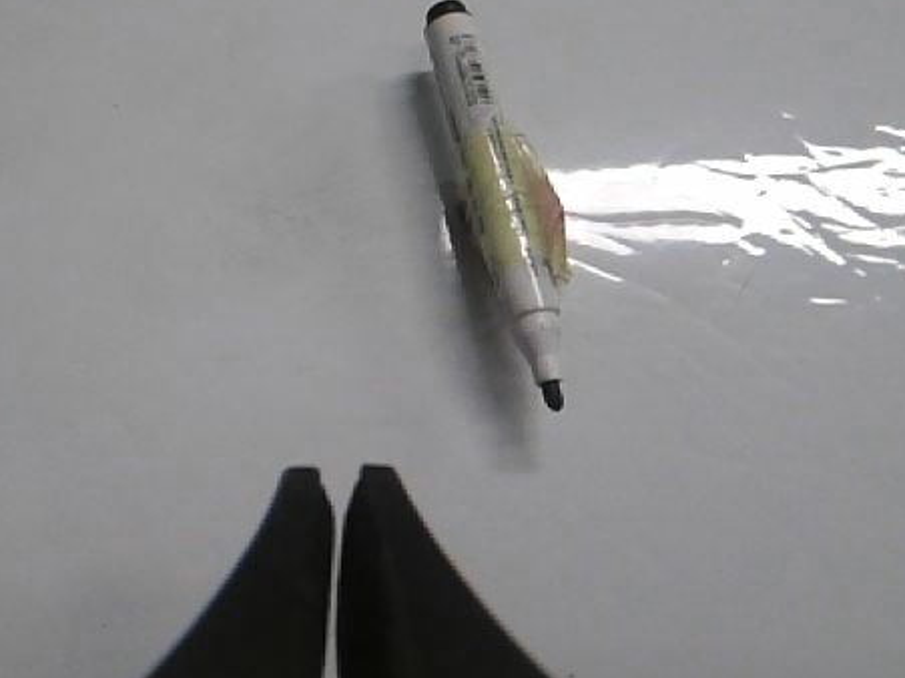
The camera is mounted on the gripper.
<question>How far ahead, along the approach direction, is the marker from the gripper fingers in cm?</question>
<answer>16.6 centimetres forward.</answer>
<question>how far is the marker off the gripper centerline, left or right in cm?</question>
<answer>Something like 5.1 centimetres right.</answer>
